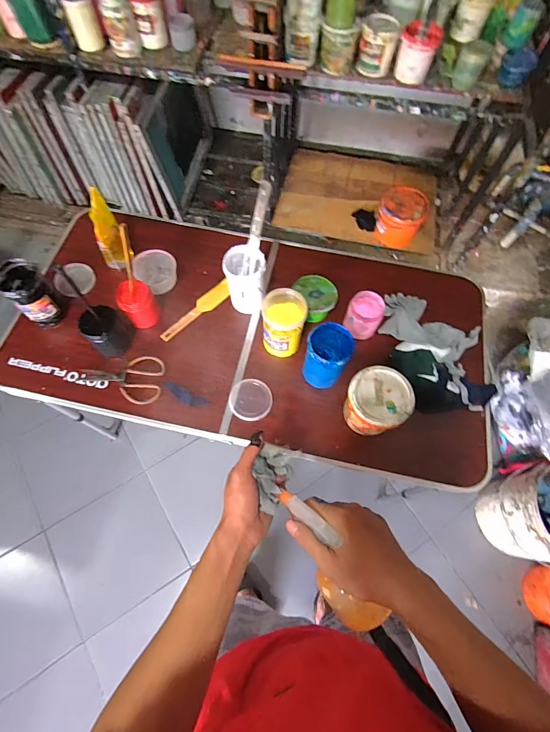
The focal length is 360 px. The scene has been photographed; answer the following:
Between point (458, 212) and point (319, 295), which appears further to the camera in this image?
point (458, 212)

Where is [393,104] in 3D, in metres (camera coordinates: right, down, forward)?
(0.407, -0.902, 1.234)

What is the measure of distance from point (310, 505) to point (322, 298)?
1.927 ft

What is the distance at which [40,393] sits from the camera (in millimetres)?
853

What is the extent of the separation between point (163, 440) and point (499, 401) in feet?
4.295

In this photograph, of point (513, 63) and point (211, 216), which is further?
point (211, 216)

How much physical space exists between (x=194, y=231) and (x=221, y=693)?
99.3 centimetres

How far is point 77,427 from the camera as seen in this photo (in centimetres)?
144.4

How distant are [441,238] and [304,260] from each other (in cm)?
111.0

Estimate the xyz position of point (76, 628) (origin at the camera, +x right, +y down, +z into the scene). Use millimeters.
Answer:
(-686, 906, 1237)

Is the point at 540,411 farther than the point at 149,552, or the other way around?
the point at 149,552

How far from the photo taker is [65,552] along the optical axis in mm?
1304

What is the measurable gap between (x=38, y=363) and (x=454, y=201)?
6.370 ft

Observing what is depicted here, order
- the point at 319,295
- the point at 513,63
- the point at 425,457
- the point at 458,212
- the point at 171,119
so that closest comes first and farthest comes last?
the point at 425,457 < the point at 319,295 < the point at 513,63 < the point at 171,119 < the point at 458,212

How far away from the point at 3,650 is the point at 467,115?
93.88 inches

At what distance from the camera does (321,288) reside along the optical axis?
35.74 inches

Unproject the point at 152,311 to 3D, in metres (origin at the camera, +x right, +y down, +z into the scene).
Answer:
(-0.294, -0.131, 0.860)

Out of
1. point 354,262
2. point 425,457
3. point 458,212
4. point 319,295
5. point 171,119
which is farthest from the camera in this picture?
point 458,212

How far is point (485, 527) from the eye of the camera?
4.358 feet

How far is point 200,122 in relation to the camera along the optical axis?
1926mm

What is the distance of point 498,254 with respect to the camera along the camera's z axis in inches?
69.48

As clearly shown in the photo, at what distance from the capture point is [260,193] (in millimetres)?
750

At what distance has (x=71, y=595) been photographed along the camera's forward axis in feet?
4.154
